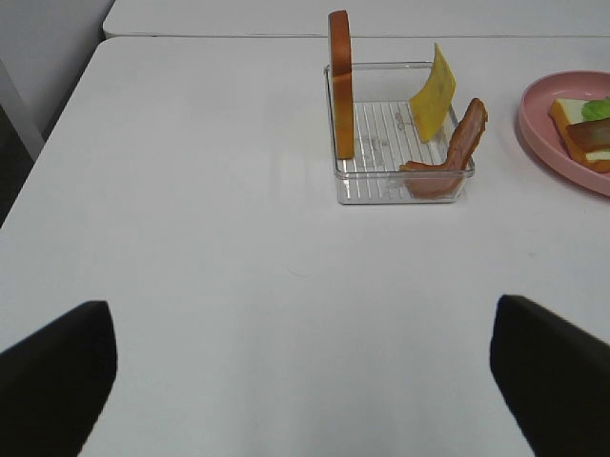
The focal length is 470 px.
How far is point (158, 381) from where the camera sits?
35.6 cm

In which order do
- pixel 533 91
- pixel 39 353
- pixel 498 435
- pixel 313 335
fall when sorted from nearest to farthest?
pixel 39 353, pixel 498 435, pixel 313 335, pixel 533 91

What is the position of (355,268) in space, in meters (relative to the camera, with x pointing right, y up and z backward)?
(0.047, -0.055, -0.426)

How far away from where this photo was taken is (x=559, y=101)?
1.816ft

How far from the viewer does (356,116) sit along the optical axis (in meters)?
0.573

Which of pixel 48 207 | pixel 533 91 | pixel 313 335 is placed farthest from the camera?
pixel 533 91

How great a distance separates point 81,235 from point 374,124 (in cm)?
34.1

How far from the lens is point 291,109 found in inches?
22.81

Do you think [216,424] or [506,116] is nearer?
[216,424]

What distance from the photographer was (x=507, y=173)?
0.510 metres

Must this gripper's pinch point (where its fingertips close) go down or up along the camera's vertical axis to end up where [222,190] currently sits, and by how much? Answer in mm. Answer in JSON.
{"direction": "up", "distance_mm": 49}

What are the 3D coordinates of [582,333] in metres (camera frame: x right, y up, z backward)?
(0.057, -0.026, -0.097)

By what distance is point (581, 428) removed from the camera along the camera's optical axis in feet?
0.287

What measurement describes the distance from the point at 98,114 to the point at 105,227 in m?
0.181

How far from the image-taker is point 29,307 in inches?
15.57

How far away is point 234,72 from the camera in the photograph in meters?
0.630

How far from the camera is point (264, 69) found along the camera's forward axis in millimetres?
636

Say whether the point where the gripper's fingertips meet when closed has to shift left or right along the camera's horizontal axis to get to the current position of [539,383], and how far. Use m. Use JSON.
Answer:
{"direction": "right", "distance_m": 0.050}

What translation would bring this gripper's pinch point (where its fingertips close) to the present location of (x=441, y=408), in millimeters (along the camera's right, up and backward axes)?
(101, -115, -224)

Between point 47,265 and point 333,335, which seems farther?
point 47,265

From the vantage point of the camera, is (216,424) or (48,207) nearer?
(216,424)

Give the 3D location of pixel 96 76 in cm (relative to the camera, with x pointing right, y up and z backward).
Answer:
(-26.9, 17.1, -61.9)

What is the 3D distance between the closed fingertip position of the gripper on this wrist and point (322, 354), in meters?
0.264

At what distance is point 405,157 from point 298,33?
29.3 centimetres

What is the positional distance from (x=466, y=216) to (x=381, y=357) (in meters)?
0.178

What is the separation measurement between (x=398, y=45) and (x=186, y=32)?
310 mm

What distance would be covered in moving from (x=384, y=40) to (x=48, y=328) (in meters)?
0.670
